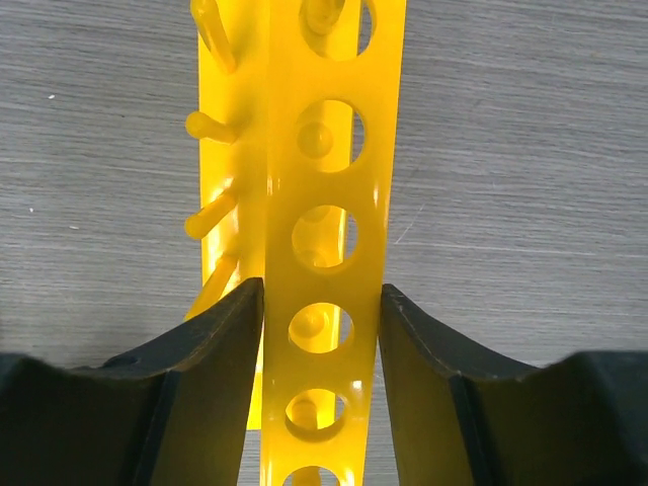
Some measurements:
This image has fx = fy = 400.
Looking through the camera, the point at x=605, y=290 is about 24.1 centimeters away.
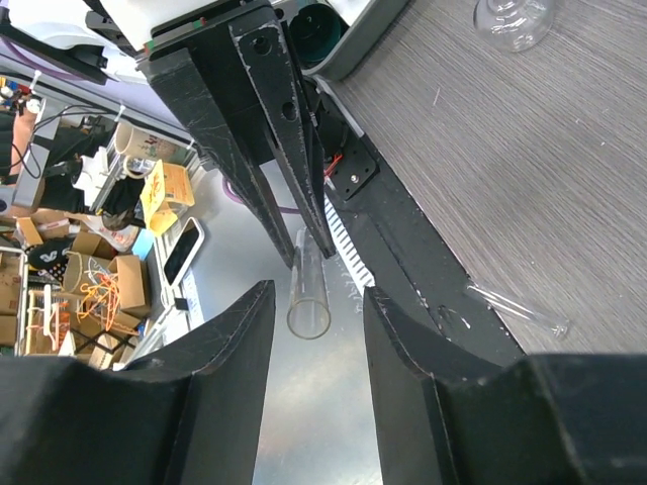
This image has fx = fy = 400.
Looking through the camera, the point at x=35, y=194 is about 71.4 centimeters away.
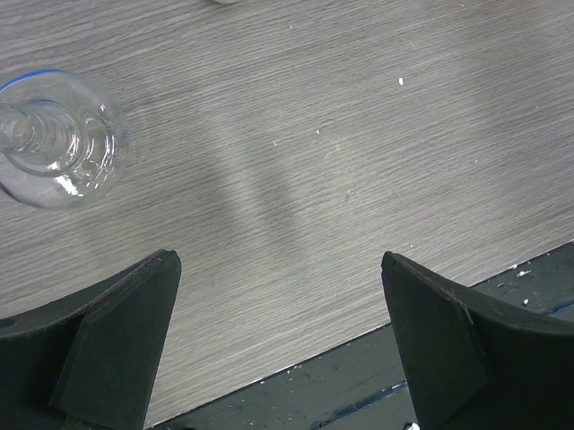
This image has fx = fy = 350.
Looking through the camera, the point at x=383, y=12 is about 27.0 centimeters away.
